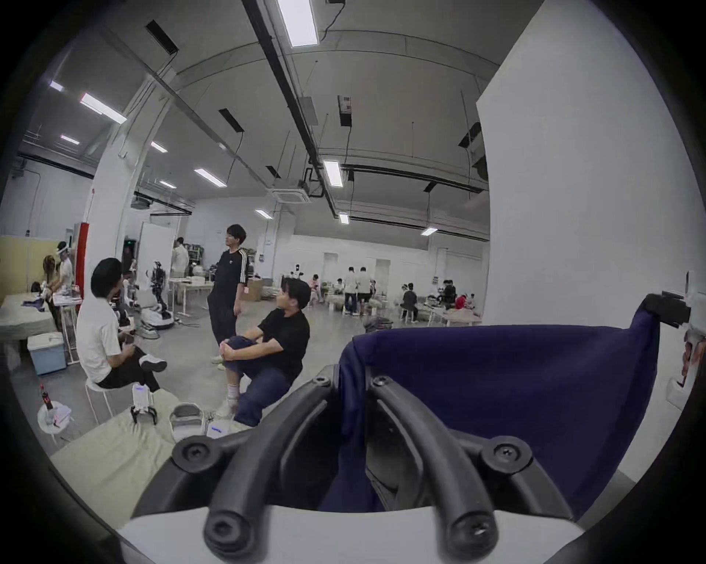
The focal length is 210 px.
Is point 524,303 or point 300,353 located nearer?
point 524,303

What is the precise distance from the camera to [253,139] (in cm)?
511.2

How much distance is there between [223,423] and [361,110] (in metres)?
5.906

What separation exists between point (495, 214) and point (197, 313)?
224.95 inches

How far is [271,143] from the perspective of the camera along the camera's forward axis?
17.719ft

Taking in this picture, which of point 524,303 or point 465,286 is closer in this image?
point 524,303

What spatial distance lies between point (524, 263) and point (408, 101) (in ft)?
15.548

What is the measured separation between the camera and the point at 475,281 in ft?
26.803

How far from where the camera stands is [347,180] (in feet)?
25.326

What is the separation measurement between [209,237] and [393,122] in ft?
28.745

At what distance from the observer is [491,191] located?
1251 mm

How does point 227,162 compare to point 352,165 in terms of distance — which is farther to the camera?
point 227,162

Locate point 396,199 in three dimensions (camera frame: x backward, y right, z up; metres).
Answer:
(-8.803, 1.940, 3.748)

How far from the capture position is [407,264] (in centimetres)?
823.0

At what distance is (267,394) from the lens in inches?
43.53

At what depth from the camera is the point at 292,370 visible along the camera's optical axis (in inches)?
53.50

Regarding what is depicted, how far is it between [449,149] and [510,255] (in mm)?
5645

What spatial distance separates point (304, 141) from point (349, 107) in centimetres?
200.0

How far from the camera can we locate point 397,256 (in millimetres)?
8213

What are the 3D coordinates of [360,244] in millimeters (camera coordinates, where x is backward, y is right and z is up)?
(-8182, 286, 1513)

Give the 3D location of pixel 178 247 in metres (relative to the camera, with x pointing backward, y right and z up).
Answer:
(-4.187, -4.587, 0.936)

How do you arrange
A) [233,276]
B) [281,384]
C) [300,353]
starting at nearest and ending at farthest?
[281,384], [300,353], [233,276]

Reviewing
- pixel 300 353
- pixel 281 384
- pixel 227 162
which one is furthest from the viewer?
pixel 227 162
